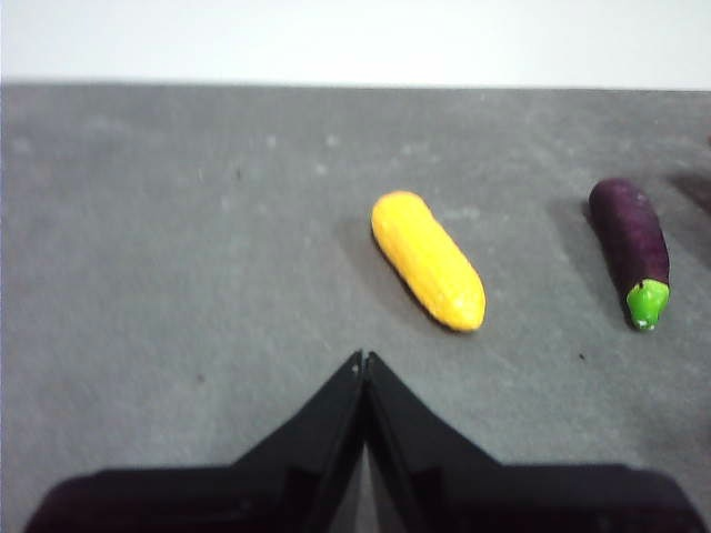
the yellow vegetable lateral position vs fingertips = 40 millimetres right
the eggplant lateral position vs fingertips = 185 millimetres right
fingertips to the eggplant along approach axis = 216 millimetres
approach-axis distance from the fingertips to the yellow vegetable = 183 millimetres
